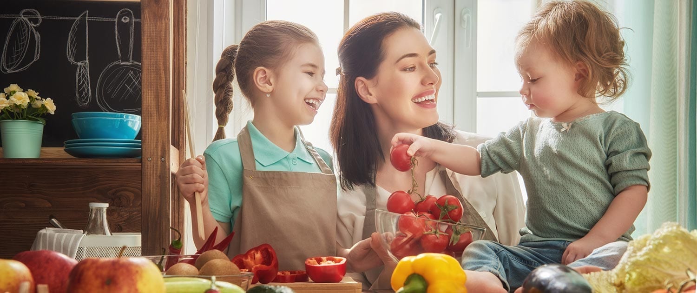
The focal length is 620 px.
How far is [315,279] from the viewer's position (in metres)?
1.25

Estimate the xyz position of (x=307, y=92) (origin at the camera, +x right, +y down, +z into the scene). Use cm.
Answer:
(-12, -15, 176)

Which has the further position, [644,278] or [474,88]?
[474,88]

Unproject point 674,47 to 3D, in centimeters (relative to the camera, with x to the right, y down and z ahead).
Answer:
(113, -34, 214)

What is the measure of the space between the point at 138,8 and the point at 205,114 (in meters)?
0.44

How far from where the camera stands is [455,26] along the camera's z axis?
2.46 m

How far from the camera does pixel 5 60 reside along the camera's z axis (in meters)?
2.05

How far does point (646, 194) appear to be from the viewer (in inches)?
55.4

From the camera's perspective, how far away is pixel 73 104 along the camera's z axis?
2.06 metres

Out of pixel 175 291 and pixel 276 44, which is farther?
pixel 276 44

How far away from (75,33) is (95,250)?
843 mm

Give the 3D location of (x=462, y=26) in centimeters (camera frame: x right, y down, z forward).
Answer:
(45, -48, 246)

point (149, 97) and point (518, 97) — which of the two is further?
point (518, 97)

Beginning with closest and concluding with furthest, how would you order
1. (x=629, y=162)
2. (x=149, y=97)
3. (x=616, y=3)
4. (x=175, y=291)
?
(x=175, y=291), (x=629, y=162), (x=149, y=97), (x=616, y=3)

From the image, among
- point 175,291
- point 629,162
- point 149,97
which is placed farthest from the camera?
point 149,97

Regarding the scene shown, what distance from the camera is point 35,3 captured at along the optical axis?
2066 millimetres

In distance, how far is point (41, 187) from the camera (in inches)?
83.9

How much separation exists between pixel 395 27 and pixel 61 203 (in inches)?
50.8

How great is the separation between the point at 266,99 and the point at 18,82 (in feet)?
2.96

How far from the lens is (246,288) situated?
98 centimetres

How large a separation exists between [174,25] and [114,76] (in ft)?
0.87

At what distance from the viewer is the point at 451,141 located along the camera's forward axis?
1883 mm

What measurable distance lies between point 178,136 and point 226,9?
1.86ft
